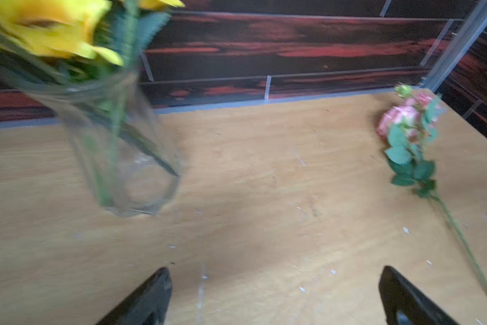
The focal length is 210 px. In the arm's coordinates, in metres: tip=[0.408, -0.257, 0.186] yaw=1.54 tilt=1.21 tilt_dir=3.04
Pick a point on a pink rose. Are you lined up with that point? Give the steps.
Pink rose: at (398, 114)
Going straight down, the gripper lands at: (245, 324)
Offset right in the image ≈ 0.266 m
Offset up in the image ≈ 0.298 m
Image right, in the arm's axes = (cos(yaw), sin(yaw)) = (cos(1.54), sin(1.54)) = (0.031, 1.000)
Image up, in the arm's axes = (-sin(yaw), cos(yaw)) = (-1.000, 0.031)
Move = offset right × image right + offset up × image up = 0.266 × (0.031, 1.000) + 0.298 × (-1.000, 0.031) = (-0.290, 0.275) m
Target = tip + move = (0.408, -0.257) + (-0.290, 0.275) = (0.118, 0.018) m
Distance to move = √((-0.290)² + 0.275²) = 0.400 m
Lined up (within 0.02 m)? 0.400 ≥ 0.02, so no
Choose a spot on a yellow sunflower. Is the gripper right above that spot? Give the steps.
Yellow sunflower: at (45, 10)
Going straight down, the gripper lands at: (245, 324)
Offset right in the image ≈ -0.156 m
Offset up in the image ≈ 0.135 m
Image right, in the arm's axes = (cos(yaw), sin(yaw)) = (cos(1.54), sin(1.54)) = (0.031, 1.000)
Image up, in the arm's axes = (-sin(yaw), cos(yaw)) = (-1.000, 0.031)
Move = offset right × image right + offset up × image up = -0.156 × (0.031, 1.000) + 0.135 × (-1.000, 0.031) = (-0.140, -0.152) m
Target = tip + move = (0.408, -0.257) + (-0.140, -0.152) = (0.268, -0.409) m
Distance to move = √((-0.140)² + (-0.152)²) = 0.207 m
Lined up (within 0.02 m)? 0.207 ≥ 0.02, so no
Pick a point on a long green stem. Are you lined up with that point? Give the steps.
Long green stem: at (436, 197)
Going straight down, the gripper lands at: (245, 324)
Offset right in the image ≈ 0.313 m
Offset up in the image ≈ 0.166 m
Image right, in the arm's axes = (cos(yaw), sin(yaw)) = (cos(1.54), sin(1.54)) = (0.031, 1.000)
Image up, in the arm's axes = (-sin(yaw), cos(yaw)) = (-1.000, 0.031)
Move = offset right × image right + offset up × image up = 0.313 × (0.031, 1.000) + 0.166 × (-1.000, 0.031) = (-0.156, 0.318) m
Target = tip + move = (0.408, -0.257) + (-0.156, 0.318) = (0.252, 0.061) m
Distance to move = √((-0.156)² + 0.318²) = 0.354 m
Lined up (within 0.02 m)? 0.354 ≥ 0.02, so no
